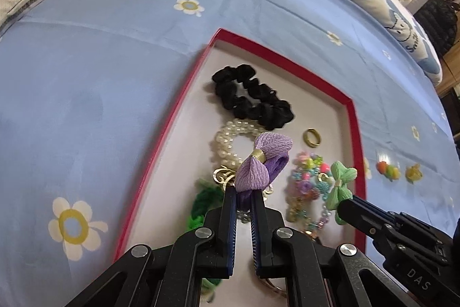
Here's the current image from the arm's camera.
- Estimate the physical length of the black scrunchie at (271, 113) from the picture. Reply in plain English.
- Tip to tip, the black scrunchie at (271, 113) measures about 8.1cm.
- What's the depth of the pale blue flowered bedsheet at (82, 81) in this frame? Reply in plain English.
- By my estimate, the pale blue flowered bedsheet at (82, 81) is 15.2cm from the camera.
